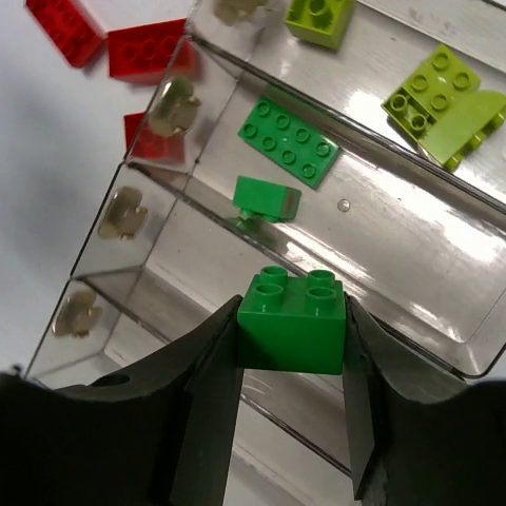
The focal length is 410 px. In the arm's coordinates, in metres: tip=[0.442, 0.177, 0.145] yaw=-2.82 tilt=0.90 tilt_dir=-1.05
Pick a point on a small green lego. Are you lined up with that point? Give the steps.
Small green lego: at (289, 316)
Where the gripper would land if lowered straight down: (294, 305)
Gap right in the image ≈ 0.008 m
Gap up in the image ≈ 0.001 m
Image right, in the arm's axes = (cos(yaw), sin(yaw)) = (cos(-2.82), sin(-2.82)) = (-0.949, -0.316)
Image up, in the arm's axes = (-sin(yaw), cos(yaw)) = (0.316, -0.949)
Move = gap right × image right + gap up × image up = 0.008 × (-0.949, -0.316) + 0.001 × (0.316, -0.949) = (-0.007, -0.003) m
Goal = tip + move = (0.442, 0.177) + (-0.007, -0.003) = (0.435, 0.174) m
Length of the move = √((-0.007)² + (-0.003)²) = 0.008 m
Lined up (within 0.02 m)? 0.008 < 0.02, so yes
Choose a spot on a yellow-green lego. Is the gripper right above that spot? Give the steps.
Yellow-green lego: at (479, 113)
Where the gripper would land if lowered straight down: (294, 305)
Gap right in the image ≈ 0.074 m
Gap up in the image ≈ 0.093 m
Image right, in the arm's axes = (cos(yaw), sin(yaw)) = (cos(-2.82), sin(-2.82)) = (-0.949, -0.316)
Image up, in the arm's axes = (-sin(yaw), cos(yaw)) = (0.316, -0.949)
Move = gap right × image right + gap up × image up = 0.074 × (-0.949, -0.316) + 0.093 × (0.316, -0.949) = (-0.041, -0.112) m
Goal = tip + move = (0.442, 0.177) + (-0.041, -0.112) = (0.401, 0.065) m
Length of the move = √((-0.041)² + (-0.112)²) = 0.119 m
Lined up (within 0.02 m)? 0.119 ≥ 0.02, so no
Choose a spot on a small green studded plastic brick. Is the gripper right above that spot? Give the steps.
Small green studded plastic brick: at (273, 131)
Where the gripper would land if lowered straight down: (294, 305)
Gap right in the image ≈ -0.047 m
Gap up in the image ≈ 0.098 m
Image right, in the arm's axes = (cos(yaw), sin(yaw)) = (cos(-2.82), sin(-2.82)) = (-0.949, -0.316)
Image up, in the arm's axes = (-sin(yaw), cos(yaw)) = (0.316, -0.949)
Move = gap right × image right + gap up × image up = -0.047 × (-0.949, -0.316) + 0.098 × (0.316, -0.949) = (0.076, -0.078) m
Goal = tip + move = (0.442, 0.177) + (0.076, -0.078) = (0.518, 0.099) m
Length of the move = √(0.076² + (-0.078)²) = 0.109 m
Lined up (within 0.02 m)? 0.109 ≥ 0.02, so no
